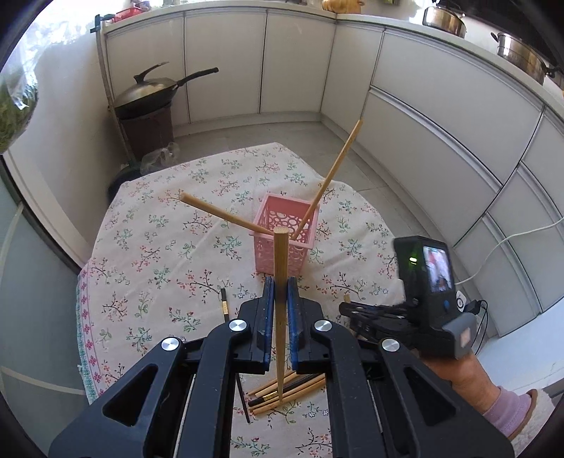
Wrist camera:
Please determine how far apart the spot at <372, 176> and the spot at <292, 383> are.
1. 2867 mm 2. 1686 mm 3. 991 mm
3. 991 mm
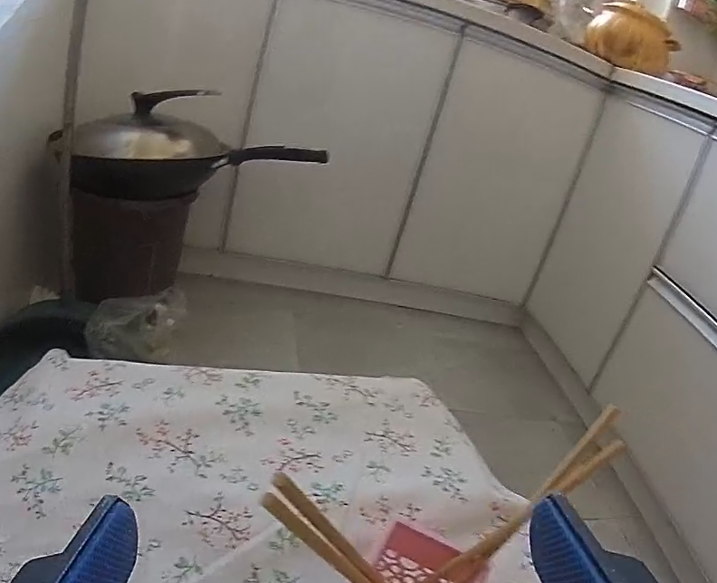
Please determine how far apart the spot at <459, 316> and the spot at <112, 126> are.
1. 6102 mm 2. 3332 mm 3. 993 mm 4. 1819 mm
3. 993 mm
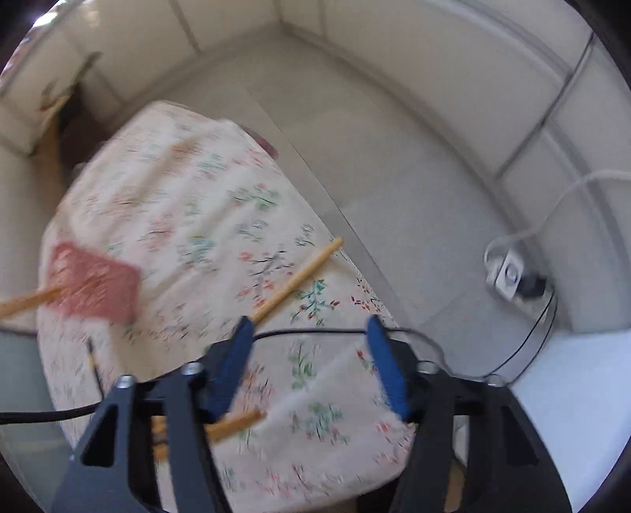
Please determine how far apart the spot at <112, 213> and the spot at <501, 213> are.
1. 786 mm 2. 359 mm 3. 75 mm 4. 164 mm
1. 786 mm
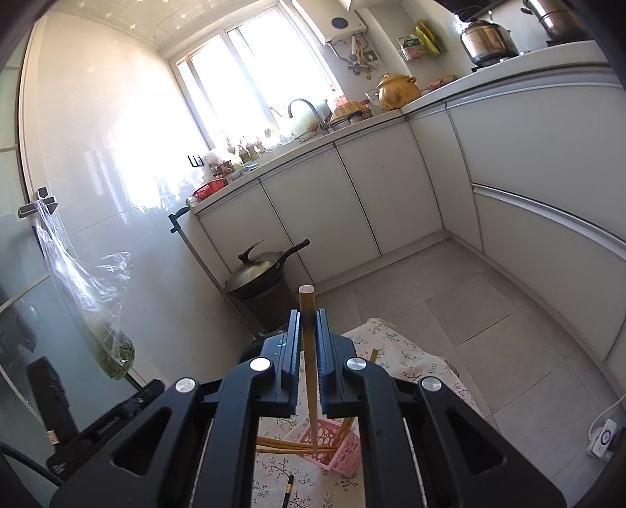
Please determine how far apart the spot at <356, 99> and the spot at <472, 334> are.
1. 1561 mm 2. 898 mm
1. 1561 mm
